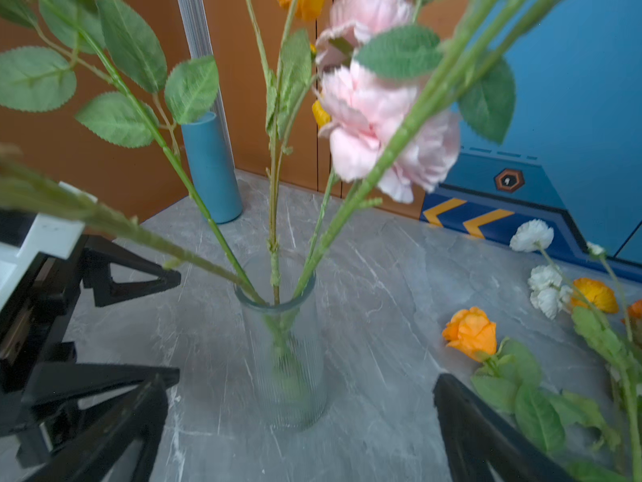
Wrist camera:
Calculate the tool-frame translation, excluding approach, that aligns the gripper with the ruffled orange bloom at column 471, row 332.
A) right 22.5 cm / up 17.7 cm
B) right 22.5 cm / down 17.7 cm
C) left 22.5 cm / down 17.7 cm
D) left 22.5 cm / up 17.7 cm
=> B
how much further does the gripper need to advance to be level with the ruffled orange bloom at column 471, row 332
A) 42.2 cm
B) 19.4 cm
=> B
